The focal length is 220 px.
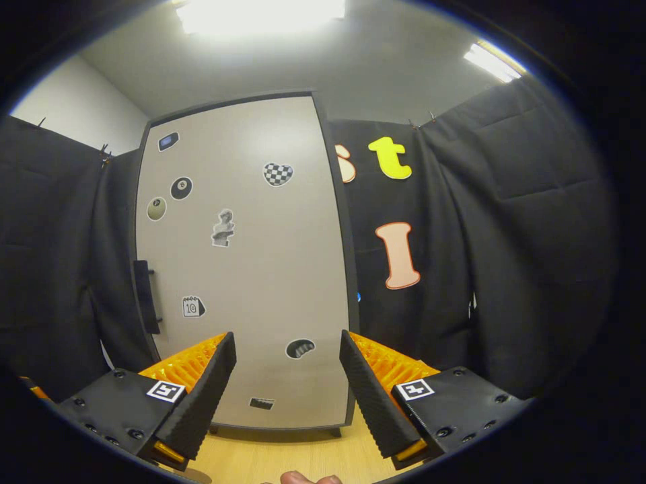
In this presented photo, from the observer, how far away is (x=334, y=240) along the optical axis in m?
0.315

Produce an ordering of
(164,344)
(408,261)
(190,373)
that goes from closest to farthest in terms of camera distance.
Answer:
(190,373)
(164,344)
(408,261)

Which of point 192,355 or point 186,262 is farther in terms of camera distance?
point 186,262

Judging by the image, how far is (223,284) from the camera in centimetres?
29.6

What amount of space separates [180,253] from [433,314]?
95.0cm

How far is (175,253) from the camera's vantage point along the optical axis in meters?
0.289

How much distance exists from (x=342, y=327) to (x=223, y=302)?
18.9 cm

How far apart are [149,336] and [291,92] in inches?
23.91

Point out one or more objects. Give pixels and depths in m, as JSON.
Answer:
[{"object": "stiff handle", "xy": [147, 297], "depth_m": 0.250}, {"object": "shut cabinet door", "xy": [251, 268], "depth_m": 0.302}]

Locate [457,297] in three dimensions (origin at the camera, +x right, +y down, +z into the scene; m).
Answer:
(0.558, 0.244, 0.730)

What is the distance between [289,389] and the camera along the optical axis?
0.298m

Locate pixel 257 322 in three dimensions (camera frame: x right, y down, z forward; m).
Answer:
(-0.097, 0.141, 0.298)

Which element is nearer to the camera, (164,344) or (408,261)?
(164,344)

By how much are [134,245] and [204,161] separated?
0.710ft

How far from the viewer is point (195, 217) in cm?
29.8

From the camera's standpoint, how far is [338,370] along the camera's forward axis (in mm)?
307

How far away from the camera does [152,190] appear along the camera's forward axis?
292mm

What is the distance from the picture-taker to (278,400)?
0.970ft
